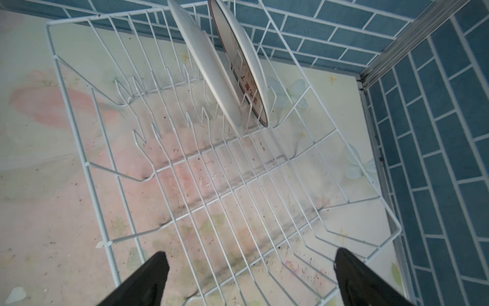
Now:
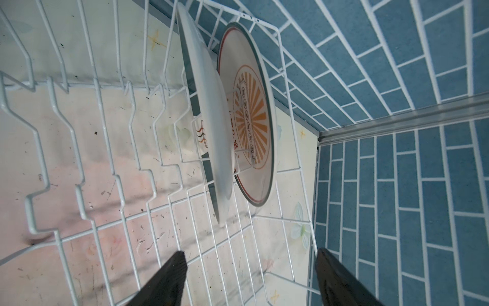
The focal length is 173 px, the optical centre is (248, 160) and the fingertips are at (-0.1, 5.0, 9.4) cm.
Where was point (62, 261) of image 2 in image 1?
[161, 189]
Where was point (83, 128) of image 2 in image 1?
[159, 115]
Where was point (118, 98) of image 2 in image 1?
[172, 96]
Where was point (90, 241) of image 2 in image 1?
[172, 178]
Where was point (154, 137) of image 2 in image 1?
[196, 112]
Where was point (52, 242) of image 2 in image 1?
[154, 177]
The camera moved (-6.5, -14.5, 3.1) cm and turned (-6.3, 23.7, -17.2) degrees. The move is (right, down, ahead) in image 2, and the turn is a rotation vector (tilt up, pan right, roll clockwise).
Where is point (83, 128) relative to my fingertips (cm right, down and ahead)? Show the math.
Same point in image 1: (159, 115)
Lens distortion: small
Corrected for the turn = (159, 115) rotated by (6.3, -23.7, 17.2) degrees = (60, 22)
Disparity in y = 22 - 128 = -106 px
Pixels from centre = 22 - 160 = -138 px
Depth = (focal length * move down - pixels from centre * move ahead) / disparity = (173 * (-14.5) - (-138) * 3.1) / (-106) = (-2508.5 - (-427.8)) / (-106) = -2080.7 / (-106) = 19.6 cm
Right of the camera ≈ -18.8 cm
Down from the camera ≈ -3.4 cm
From the fingertips = (right, down, depth) - fingertips = (-18.8, -3.4, 19.6) - (-0.1, 5.0, 9.4) = (-18.7, -8.4, 10.2) cm
Between the fingers? no
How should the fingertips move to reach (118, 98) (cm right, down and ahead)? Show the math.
Same point in image 1: (172, 96)
Lens distortion: small
Corrected for the turn = (172, 96) rotated by (6.3, -23.7, 17.2) degrees = (91, 6)
Disparity in y = 6 - 98 = -92 px
Pixels from centre = 6 - 160 = -154 px
Depth = (focal length * move down - pixels from centre * move ahead) / disparity = (173 * (-14.5) - (-154) * 3.1) / (-92) = (-2508.5 - (-477.4)) / (-92) = -2031.1 / (-92) = 22.1 cm
Right of the camera ≈ -16.8 cm
Down from the camera ≈ -7.4 cm
From the fingertips = (right, down, depth) - fingertips = (-16.8, -7.4, 22.1) - (-0.1, 5.0, 9.4) = (-16.7, -12.4, 12.7) cm
Between the fingers? no
